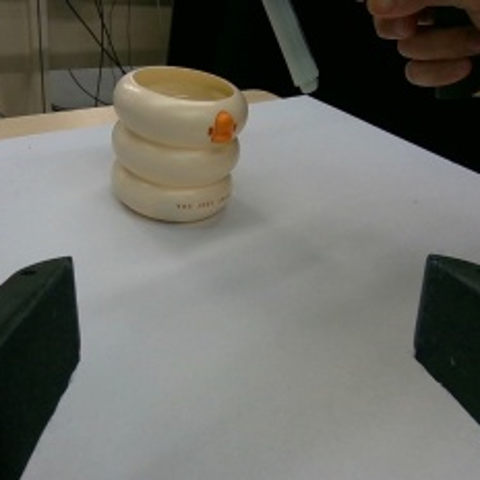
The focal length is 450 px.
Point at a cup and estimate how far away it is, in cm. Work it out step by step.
Pixel: (176, 145)
Edge pixels: (112, 141), (238, 147)
Apparent size = √((238 - 112)² + (147 - 141)²) = 126 px
Physical size ≈ 9.6 cm
Depth = focal length × physical size / apparent size = 450 × 9.6 / 126 = 34.3 cm
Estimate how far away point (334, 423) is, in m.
0.237
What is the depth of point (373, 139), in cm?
60.2
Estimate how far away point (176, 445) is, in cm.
21.3
